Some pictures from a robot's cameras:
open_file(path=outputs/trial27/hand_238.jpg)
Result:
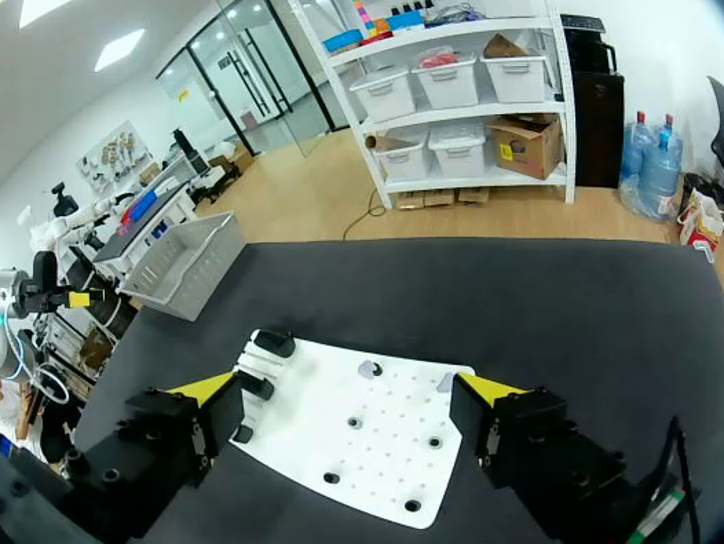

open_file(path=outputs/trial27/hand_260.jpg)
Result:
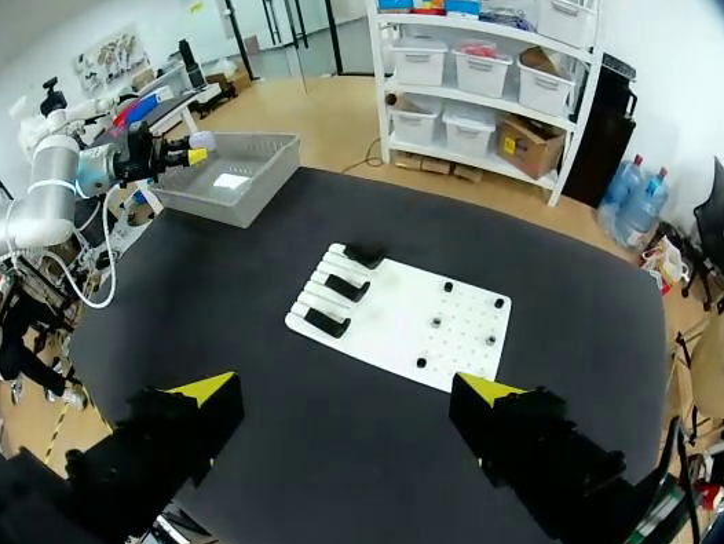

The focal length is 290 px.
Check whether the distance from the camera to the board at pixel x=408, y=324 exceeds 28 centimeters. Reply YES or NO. YES
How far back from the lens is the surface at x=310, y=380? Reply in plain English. I'd estimate 35.6 centimeters.
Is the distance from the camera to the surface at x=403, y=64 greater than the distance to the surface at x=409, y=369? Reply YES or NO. YES
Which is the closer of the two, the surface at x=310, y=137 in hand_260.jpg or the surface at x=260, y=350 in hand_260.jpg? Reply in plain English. It's the surface at x=260, y=350 in hand_260.jpg.
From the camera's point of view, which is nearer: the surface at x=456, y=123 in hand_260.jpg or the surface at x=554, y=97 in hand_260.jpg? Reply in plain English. Going with the surface at x=554, y=97 in hand_260.jpg.
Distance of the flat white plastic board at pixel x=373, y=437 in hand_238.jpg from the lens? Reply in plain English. Estimated at 23.9 centimeters.
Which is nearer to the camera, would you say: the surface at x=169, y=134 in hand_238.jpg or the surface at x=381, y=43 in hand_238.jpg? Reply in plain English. The surface at x=381, y=43 in hand_238.jpg is nearer.
